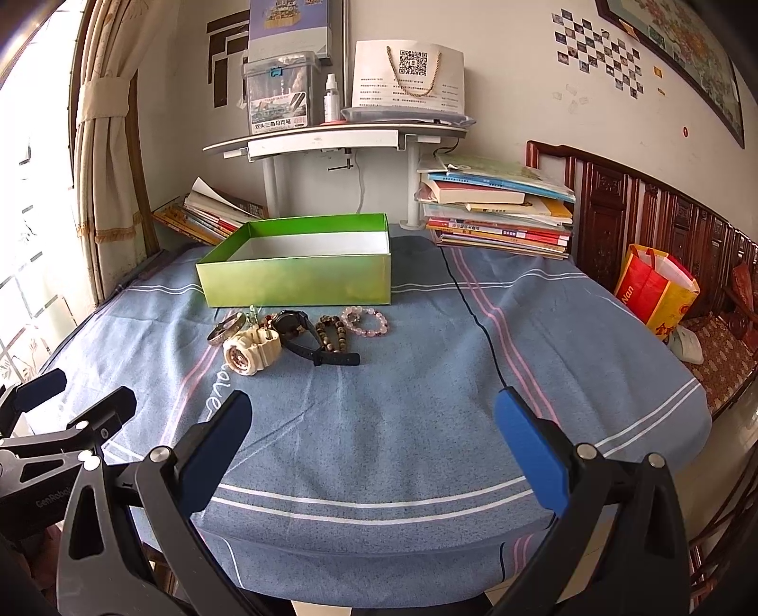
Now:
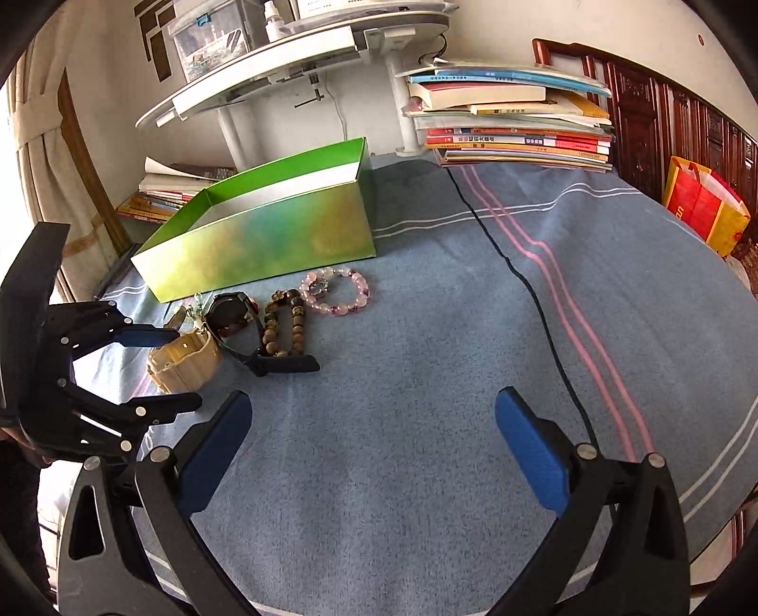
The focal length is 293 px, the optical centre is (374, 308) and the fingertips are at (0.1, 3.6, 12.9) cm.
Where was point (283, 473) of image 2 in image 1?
[340, 417]
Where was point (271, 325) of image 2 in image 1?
[323, 335]
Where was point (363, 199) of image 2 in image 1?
[390, 267]
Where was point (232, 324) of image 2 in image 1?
[289, 332]
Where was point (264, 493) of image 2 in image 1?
[327, 430]
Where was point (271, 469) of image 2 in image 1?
[331, 416]
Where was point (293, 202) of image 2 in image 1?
[339, 259]
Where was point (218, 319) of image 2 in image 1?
[280, 326]
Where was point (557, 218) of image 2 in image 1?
[512, 294]
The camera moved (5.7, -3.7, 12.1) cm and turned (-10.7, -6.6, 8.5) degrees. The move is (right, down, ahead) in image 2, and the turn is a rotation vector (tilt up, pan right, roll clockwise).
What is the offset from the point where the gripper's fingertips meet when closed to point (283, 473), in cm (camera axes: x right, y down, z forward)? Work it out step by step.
In image 1: (340, 417)
Lens distortion: too large to triangulate
Estimated depth ≈ 13.1 cm
Right of the camera ≈ -4.8 cm
Down from the camera ≈ 8.7 cm
Offset = (right, down, depth) - fingertips = (-4.8, 8.7, 13.1) - (0.1, 3.6, 12.9) = (-4.9, 5.1, 0.2) cm
If I closed now, would that point be between the fingertips? no
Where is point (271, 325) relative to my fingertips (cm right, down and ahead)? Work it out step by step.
In image 1: (323, 335)
Lens distortion: small
Without the rotation = (323, 335) rotated by (10.7, 6.6, -8.5) degrees = (358, 285)
Shift in x = 358 - 271 = 87 px
Pixels from centre = 358 - 374 = -16 px
Depth = (focal length * move right - pixels from centre * move ahead) / shift = (293 * 5.7 - (-16) * 12.1) / 87 = (1670.1 - (-193.6)) / 87 = 1863.7 / 87 = 21.4 cm
Right of the camera ≈ -7.9 cm
Down from the camera ≈ 1.4 cm
Offset = (right, down, depth) - fingertips = (-7.9, 1.4, 21.4) - (0.1, 3.6, 12.9) = (-8.0, -2.2, 8.5) cm
If I closed now, would that point be between the fingertips? no
